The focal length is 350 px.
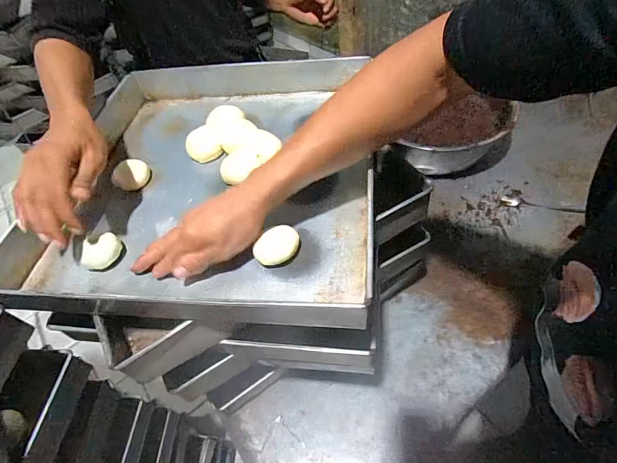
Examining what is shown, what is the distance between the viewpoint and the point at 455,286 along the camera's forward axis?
69.3 centimetres

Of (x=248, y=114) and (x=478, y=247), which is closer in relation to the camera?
(x=248, y=114)

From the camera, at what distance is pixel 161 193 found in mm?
533

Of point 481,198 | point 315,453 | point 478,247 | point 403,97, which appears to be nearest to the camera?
point 403,97

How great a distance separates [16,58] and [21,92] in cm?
14.7

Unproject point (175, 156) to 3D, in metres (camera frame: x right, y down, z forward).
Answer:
(-0.215, -0.122, 0.572)

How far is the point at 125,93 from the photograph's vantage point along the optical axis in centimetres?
65.5

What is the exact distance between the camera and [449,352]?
0.621m

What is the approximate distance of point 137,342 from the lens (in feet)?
1.450

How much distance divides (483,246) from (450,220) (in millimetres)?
90

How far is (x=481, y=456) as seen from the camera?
51.3 cm

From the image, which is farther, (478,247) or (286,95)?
(478,247)

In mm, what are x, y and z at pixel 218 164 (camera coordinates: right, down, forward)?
(-139, -102, 543)

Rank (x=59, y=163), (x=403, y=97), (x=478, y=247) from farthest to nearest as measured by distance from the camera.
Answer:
1. (x=478, y=247)
2. (x=59, y=163)
3. (x=403, y=97)

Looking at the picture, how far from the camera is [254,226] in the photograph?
15.26 inches

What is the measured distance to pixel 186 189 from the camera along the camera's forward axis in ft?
1.746

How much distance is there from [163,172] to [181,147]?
5.1 cm

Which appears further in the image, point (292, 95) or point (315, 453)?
point (292, 95)

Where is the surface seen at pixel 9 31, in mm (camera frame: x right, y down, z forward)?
(-1060, -711, 1257)

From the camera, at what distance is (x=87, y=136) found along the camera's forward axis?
0.428m

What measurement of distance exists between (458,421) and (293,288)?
37.0cm

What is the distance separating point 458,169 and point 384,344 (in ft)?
1.521

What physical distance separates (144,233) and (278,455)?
0.397 meters
